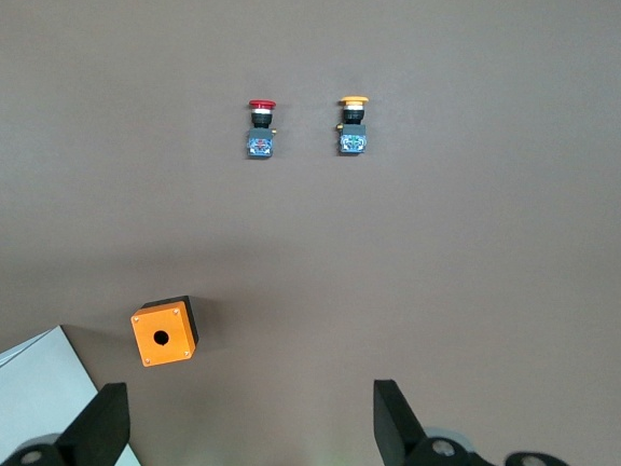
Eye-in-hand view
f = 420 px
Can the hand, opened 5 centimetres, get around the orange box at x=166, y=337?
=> no
